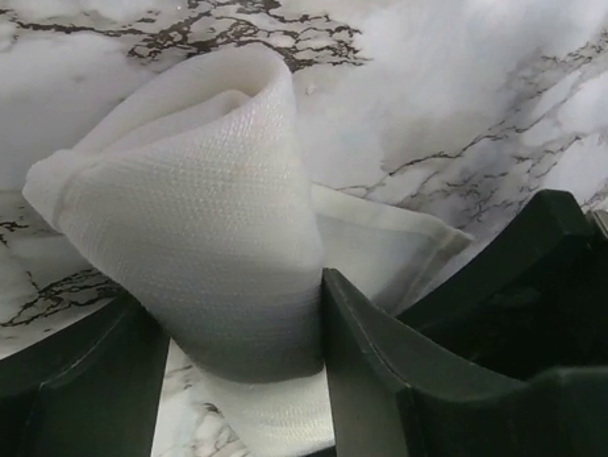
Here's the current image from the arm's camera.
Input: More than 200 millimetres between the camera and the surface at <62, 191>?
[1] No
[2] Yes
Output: [1] No
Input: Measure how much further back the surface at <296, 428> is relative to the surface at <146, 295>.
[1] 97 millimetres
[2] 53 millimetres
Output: [2] 53 millimetres
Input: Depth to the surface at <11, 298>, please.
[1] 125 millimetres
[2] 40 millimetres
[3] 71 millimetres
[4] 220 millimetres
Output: [1] 125 millimetres
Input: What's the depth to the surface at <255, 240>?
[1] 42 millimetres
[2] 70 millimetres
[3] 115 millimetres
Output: [3] 115 millimetres
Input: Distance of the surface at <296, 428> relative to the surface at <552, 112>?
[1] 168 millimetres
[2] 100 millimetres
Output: [1] 168 millimetres
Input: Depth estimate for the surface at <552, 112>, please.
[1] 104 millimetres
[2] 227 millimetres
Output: [2] 227 millimetres
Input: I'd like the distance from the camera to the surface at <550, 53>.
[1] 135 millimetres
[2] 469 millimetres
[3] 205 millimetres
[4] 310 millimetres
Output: [3] 205 millimetres
